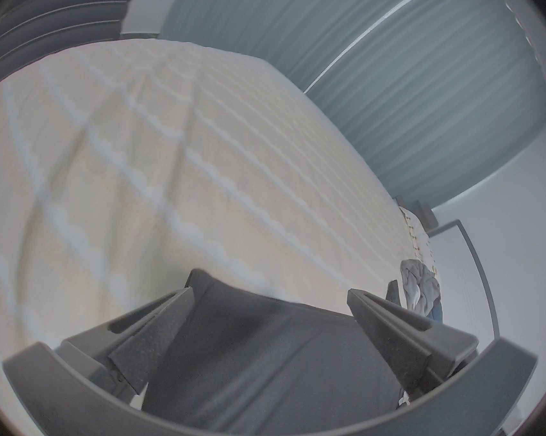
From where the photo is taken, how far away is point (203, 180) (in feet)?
0.587

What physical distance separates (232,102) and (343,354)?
480mm

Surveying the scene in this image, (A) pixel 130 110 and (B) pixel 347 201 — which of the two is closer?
(A) pixel 130 110

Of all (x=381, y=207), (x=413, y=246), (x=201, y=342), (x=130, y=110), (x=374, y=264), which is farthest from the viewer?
(x=413, y=246)

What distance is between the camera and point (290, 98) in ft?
1.969

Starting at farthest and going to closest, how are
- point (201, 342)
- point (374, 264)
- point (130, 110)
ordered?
point (374, 264) → point (130, 110) → point (201, 342)

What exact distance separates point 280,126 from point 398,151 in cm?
135.1

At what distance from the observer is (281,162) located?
302 mm

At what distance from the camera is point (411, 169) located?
1.212 metres

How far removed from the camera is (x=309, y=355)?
15.2cm

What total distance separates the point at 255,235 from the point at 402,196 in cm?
183.8

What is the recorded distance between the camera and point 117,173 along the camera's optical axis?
11.7 centimetres

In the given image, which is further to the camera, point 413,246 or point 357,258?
point 413,246

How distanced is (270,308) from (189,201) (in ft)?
0.442

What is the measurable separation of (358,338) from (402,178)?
1.626m

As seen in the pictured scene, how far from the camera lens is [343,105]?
42.14 inches

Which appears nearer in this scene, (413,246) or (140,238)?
(140,238)

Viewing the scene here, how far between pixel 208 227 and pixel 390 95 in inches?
59.57

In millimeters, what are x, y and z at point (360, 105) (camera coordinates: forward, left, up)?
(1027, -675, 858)

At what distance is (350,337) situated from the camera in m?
0.205

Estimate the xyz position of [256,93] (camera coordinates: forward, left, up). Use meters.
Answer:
(0.402, 0.044, 0.355)

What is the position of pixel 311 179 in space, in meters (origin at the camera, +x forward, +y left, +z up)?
(0.344, -0.081, 0.081)

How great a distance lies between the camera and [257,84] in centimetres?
44.7
